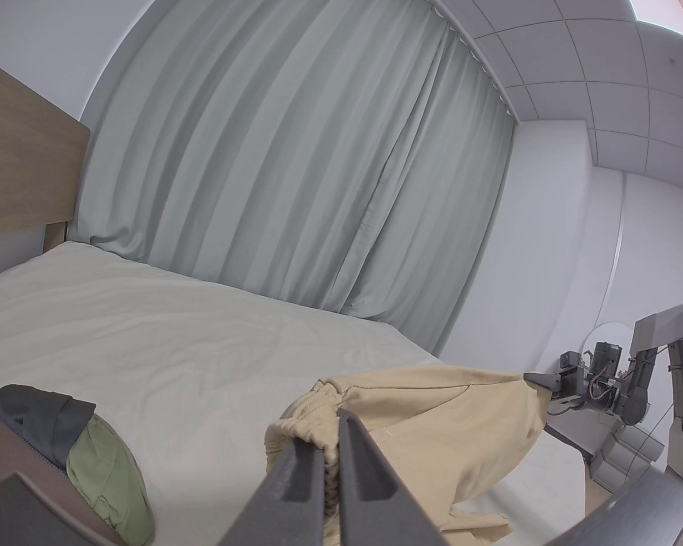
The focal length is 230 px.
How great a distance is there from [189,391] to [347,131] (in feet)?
4.297

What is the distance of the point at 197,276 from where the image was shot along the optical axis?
38.08 inches

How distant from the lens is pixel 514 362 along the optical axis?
1618mm

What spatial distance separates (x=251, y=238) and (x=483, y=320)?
6.558ft

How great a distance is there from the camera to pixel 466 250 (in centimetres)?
190.0

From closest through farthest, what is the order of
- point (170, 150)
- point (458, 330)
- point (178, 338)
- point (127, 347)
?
point (127, 347) → point (178, 338) → point (170, 150) → point (458, 330)

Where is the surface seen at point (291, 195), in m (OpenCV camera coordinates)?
(-0.244, -0.390, 1.109)

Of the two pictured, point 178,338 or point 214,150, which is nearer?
point 178,338

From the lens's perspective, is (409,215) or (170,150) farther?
(409,215)

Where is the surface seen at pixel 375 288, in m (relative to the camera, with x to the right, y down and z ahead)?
(0.225, 0.098, 1.521)

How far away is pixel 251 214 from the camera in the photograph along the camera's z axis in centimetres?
104.7

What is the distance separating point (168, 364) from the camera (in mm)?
360

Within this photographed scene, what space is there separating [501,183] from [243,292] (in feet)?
8.193

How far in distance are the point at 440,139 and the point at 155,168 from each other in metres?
1.713

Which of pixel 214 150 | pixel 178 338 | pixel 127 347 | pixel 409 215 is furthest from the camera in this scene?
pixel 409 215

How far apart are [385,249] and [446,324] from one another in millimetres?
1116

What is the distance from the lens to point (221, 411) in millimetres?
322

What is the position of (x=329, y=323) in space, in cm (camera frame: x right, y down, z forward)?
(-6.0, 25.3, 112.3)

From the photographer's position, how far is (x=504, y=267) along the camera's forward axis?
186.7cm

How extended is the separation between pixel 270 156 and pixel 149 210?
608mm

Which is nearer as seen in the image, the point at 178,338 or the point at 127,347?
the point at 127,347

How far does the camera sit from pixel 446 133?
58.11 inches

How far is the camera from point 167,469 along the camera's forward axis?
0.579 ft
